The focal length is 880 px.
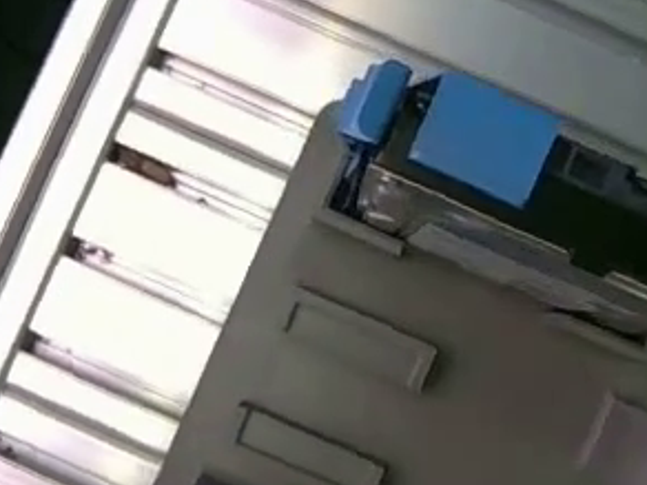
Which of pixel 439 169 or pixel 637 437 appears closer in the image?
pixel 439 169

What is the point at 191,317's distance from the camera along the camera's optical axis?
0.338m

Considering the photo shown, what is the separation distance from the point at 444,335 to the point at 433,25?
11.9cm

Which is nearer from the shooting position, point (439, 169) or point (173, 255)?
point (439, 169)

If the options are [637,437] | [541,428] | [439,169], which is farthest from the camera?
[541,428]

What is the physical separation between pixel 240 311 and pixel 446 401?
0.274ft

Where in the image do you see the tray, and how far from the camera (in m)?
(535,475), 0.325 m

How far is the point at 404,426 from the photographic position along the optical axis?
1.068 feet

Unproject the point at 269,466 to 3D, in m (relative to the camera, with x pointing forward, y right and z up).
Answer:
(0.318, -0.019, -0.081)

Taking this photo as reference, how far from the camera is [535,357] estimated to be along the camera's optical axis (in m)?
0.325

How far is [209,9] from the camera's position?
342 millimetres

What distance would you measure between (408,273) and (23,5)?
3.263 feet

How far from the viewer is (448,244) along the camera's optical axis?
254 millimetres

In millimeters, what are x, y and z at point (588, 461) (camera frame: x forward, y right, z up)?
(323, 98, -82)

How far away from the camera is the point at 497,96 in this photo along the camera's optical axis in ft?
0.589

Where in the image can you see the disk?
(601, 220)

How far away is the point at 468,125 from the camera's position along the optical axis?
0.179m

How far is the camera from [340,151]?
12.92 inches

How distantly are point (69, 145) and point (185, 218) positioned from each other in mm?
53
